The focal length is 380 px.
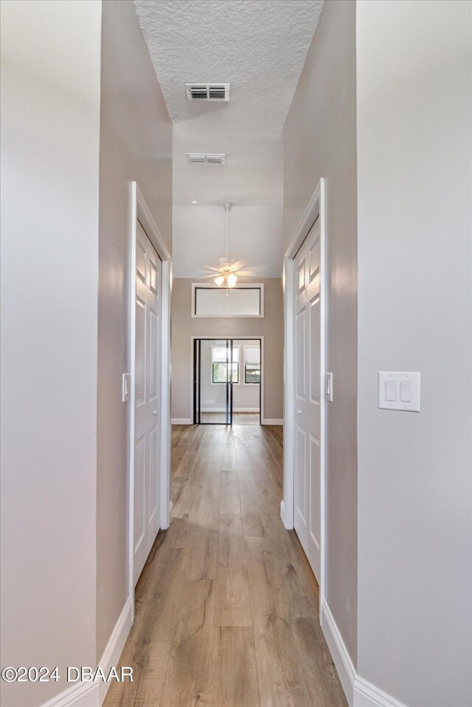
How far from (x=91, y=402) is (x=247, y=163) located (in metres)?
3.42

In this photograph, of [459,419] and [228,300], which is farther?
[228,300]

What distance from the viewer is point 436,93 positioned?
1.29 metres

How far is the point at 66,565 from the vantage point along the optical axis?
1.31 metres

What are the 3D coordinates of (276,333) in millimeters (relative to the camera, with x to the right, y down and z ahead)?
(902, -431, 8469)

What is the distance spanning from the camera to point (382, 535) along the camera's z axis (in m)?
1.33

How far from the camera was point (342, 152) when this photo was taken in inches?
62.1

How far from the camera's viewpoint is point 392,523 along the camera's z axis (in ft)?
4.32

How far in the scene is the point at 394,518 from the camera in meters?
1.31

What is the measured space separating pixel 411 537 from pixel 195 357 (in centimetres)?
736

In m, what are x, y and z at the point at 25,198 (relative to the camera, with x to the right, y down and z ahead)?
(-0.68, -0.50, 1.24)

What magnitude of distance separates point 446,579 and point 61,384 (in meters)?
1.41

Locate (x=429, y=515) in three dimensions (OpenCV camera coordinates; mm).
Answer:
(632, 531, 1256)

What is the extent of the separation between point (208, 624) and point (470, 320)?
1749mm

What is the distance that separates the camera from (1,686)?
1.15 m

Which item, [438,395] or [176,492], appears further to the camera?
[176,492]

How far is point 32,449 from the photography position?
124 cm

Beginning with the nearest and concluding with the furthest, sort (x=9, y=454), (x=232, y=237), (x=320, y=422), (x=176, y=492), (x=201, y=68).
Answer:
(x=9, y=454) < (x=320, y=422) < (x=201, y=68) < (x=176, y=492) < (x=232, y=237)

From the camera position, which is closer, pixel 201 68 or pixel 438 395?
pixel 438 395

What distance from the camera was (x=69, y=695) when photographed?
1289 millimetres

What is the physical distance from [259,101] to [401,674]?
3.28m

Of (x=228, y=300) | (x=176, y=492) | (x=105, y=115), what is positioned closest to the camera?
(x=105, y=115)

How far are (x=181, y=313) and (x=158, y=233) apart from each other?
235 inches
